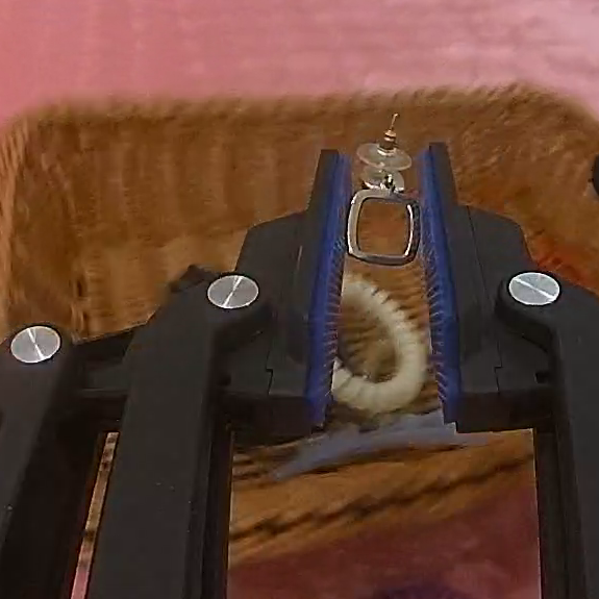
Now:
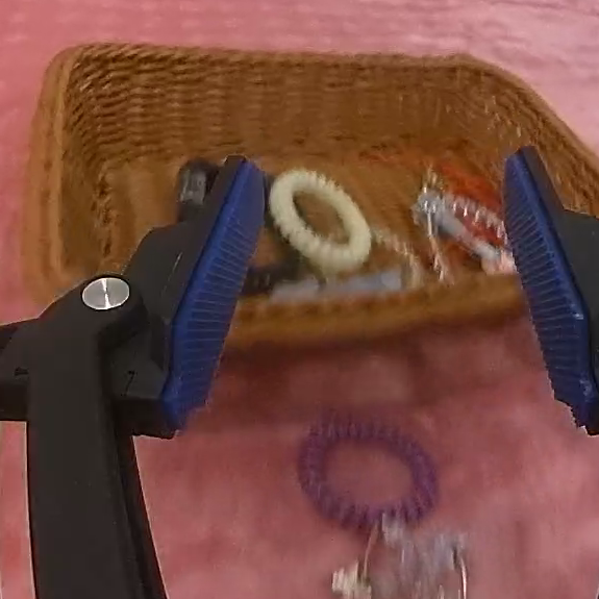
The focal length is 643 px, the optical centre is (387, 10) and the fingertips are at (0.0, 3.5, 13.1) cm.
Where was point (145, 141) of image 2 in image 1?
[130, 221]
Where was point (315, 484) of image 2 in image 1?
out of view
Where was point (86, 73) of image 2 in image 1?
[50, 146]
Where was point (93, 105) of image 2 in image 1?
[61, 184]
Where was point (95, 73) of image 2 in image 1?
[62, 144]
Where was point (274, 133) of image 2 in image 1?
[293, 200]
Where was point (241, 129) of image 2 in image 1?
[251, 197]
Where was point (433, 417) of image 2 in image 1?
[507, 570]
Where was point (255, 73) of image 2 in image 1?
[266, 126]
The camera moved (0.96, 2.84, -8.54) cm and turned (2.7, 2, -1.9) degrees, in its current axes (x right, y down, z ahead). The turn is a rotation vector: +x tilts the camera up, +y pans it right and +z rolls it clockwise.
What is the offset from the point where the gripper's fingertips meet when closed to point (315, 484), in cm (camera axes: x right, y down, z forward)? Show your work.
Same point in image 1: out of view, so can't triangulate
Depth by eye: about 19.1 cm
Right of the camera: about -2.7 cm
Down from the camera: about 17.7 cm
From the fingertips = (right, down, depth) - fingertips = (-2.7, 17.7, 19.1) - (0.0, 3.5, 13.1) = (-2.7, 14.2, 6.0) cm
Between the fingers? no
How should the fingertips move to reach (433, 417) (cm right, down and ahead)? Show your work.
Same point in image 1: (507, 570)
Lens distortion: too large to triangulate
Depth by eye: about 23.6 cm
Right of the camera: about 2.0 cm
Down from the camera: about 17.5 cm
From the fingertips = (right, down, depth) - fingertips = (2.0, 17.5, 23.6) - (0.0, 3.5, 13.1) = (2.0, 14.0, 10.5) cm
Between the fingers? no
